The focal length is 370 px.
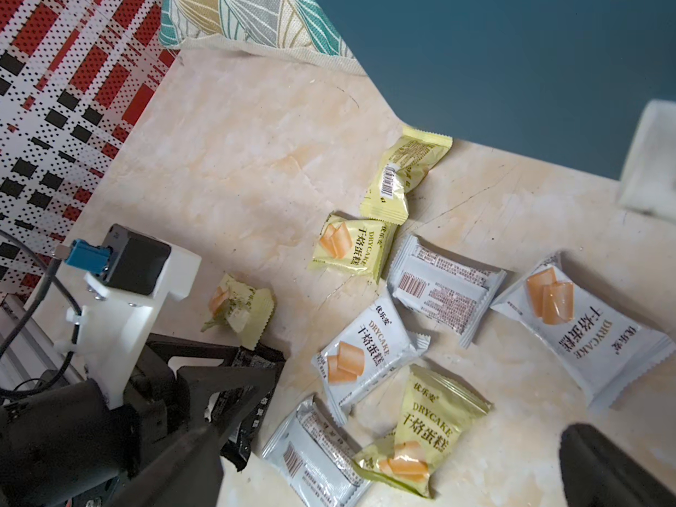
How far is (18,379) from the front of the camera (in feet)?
1.664

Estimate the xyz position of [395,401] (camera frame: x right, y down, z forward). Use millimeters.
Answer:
(42, 98, 259)

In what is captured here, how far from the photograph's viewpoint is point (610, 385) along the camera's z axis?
182 mm

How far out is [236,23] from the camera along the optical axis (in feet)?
1.191

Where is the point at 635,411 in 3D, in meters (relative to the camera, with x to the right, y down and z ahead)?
(0.166, 0.082, 0.185)

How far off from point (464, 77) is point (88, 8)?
70.1 centimetres

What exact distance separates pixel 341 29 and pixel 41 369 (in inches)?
21.69

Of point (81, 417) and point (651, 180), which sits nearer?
point (651, 180)

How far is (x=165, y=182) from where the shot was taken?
0.510 metres

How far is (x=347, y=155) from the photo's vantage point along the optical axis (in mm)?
364

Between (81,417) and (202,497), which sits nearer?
(202,497)

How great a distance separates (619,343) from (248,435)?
0.871 ft

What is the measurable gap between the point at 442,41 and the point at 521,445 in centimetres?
21.5

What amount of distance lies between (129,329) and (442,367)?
19.4 cm

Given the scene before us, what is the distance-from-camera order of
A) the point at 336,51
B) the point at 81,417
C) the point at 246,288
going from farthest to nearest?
the point at 246,288 → the point at 336,51 → the point at 81,417

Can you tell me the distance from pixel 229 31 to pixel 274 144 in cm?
10.8

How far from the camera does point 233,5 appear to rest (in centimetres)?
35.0

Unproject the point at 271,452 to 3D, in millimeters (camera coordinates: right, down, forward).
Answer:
(-47, 137, 282)

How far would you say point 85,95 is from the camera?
618mm

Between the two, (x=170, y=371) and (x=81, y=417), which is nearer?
(x=81, y=417)

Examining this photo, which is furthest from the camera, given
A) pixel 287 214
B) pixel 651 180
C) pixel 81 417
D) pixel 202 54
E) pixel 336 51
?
pixel 202 54

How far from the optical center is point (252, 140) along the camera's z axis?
45.0 centimetres

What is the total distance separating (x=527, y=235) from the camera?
0.811ft
